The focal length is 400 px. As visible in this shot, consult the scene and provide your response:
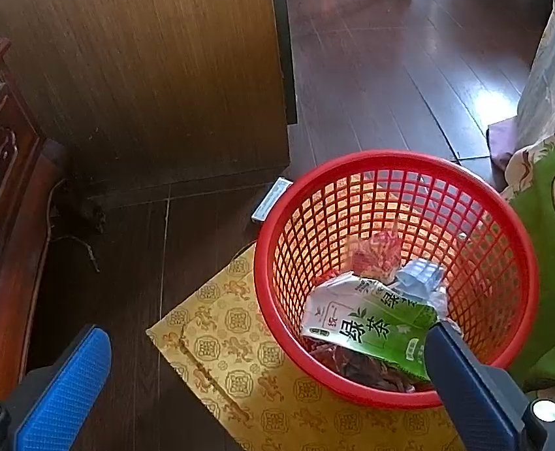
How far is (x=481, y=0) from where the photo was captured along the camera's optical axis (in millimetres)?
1248

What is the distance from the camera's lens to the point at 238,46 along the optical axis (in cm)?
57.4

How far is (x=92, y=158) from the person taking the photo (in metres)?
0.702

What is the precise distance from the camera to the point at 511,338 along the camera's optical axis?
0.741 feet

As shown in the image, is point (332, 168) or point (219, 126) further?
point (219, 126)

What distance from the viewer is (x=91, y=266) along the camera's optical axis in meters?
0.702

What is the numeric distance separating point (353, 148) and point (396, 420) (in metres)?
0.581

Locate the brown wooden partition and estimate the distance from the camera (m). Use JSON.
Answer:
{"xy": [137, 0], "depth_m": 0.483}

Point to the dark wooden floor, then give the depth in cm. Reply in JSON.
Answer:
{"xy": [398, 78], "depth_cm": 95.4}

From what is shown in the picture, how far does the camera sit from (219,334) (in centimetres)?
43.3

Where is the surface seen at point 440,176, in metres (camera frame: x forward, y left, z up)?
(0.319, -0.138, 0.041)

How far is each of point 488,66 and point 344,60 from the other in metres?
0.427

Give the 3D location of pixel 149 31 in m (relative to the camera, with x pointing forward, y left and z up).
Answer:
(0.527, 0.189, 0.288)

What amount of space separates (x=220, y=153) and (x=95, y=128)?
0.240 metres

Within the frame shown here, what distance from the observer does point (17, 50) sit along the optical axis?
495 millimetres

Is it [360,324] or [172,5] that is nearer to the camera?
[360,324]

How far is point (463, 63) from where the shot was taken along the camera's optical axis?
0.987 meters

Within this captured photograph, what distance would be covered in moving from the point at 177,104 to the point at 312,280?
1.354 ft
